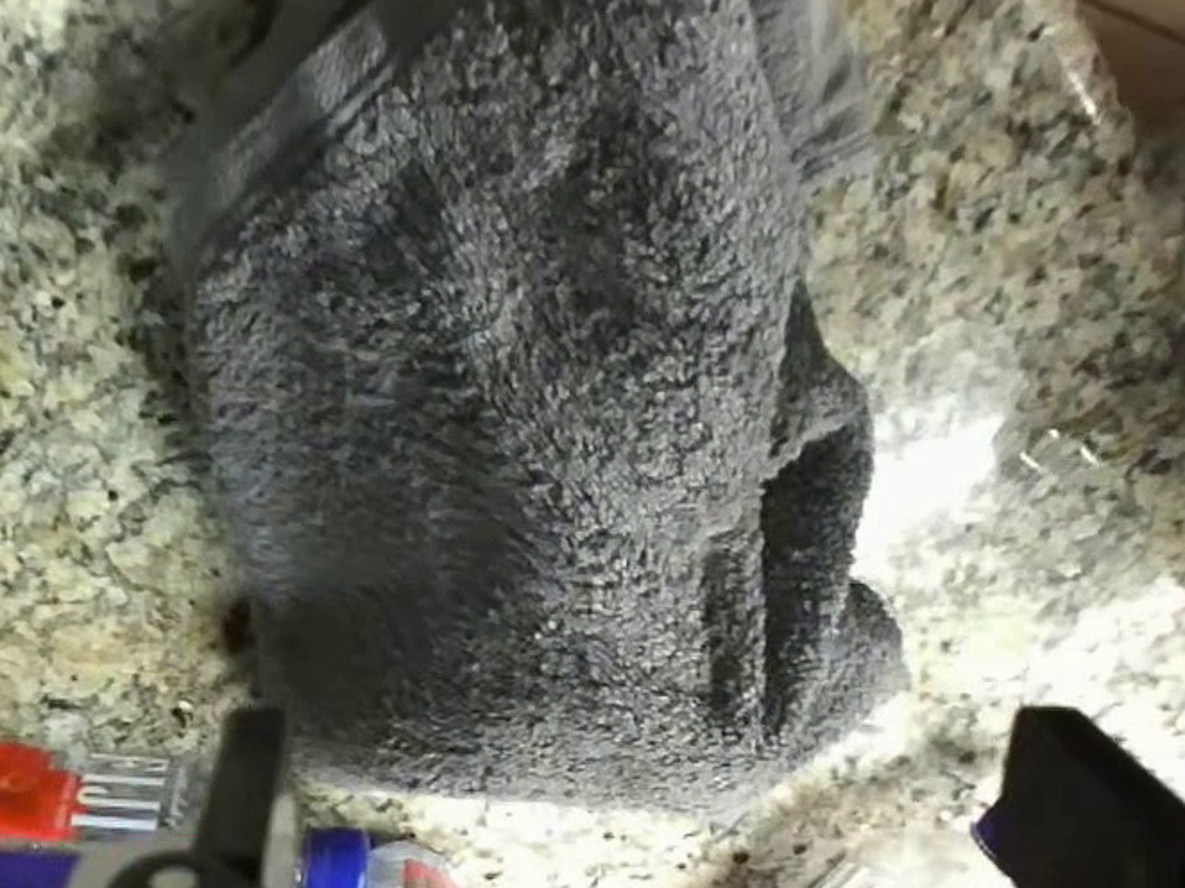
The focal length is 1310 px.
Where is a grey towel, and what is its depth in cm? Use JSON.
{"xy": [539, 418], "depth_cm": 31.6}
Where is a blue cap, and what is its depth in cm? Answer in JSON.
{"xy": [333, 856], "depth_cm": 47.5}
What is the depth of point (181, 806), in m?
0.455
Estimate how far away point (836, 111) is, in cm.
35.7
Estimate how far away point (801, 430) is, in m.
0.344
